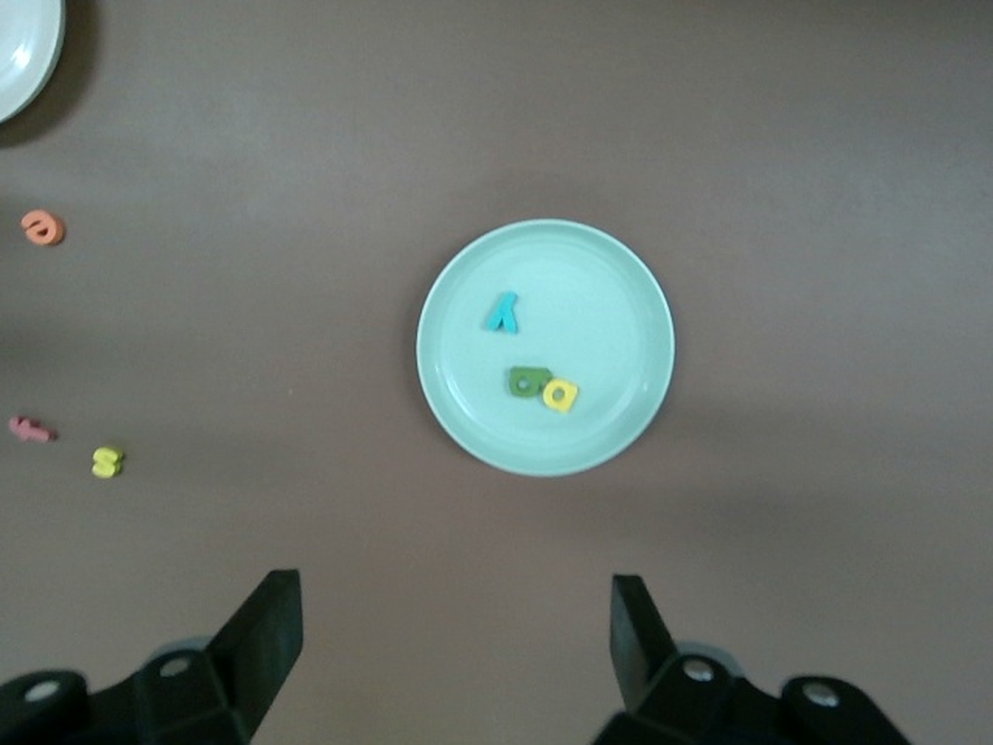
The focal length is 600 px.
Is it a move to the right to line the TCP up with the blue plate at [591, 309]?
yes
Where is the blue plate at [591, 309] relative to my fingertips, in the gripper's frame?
3.4 inches right, 2.9 inches up, 12.6 inches forward
